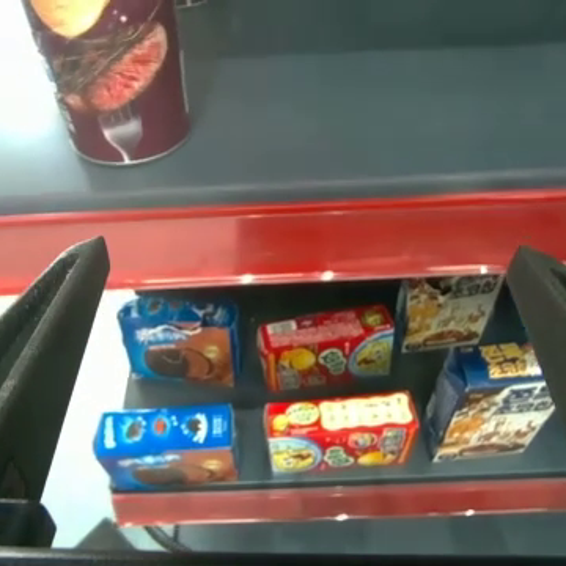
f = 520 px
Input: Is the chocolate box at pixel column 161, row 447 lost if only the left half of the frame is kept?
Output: no
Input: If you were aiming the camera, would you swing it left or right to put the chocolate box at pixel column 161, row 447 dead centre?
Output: left
